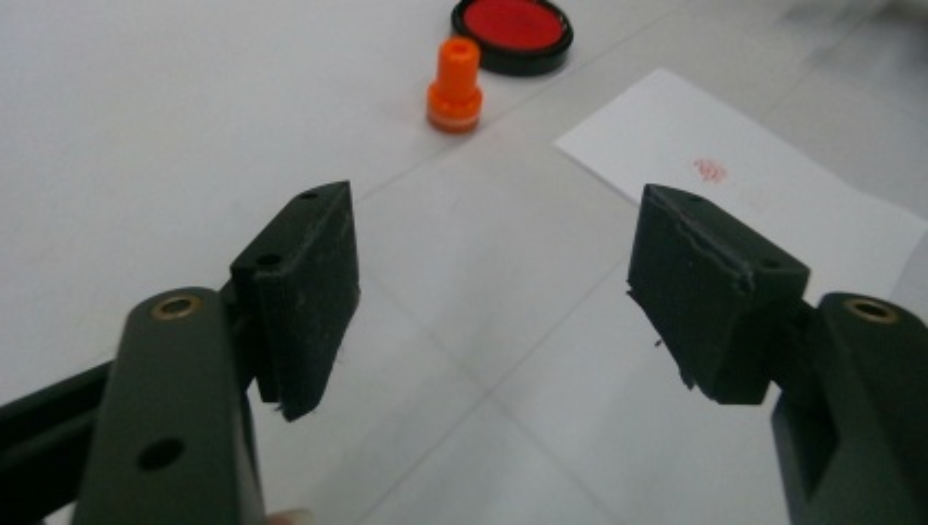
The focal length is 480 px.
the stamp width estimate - 0.020m
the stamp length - 0.040m
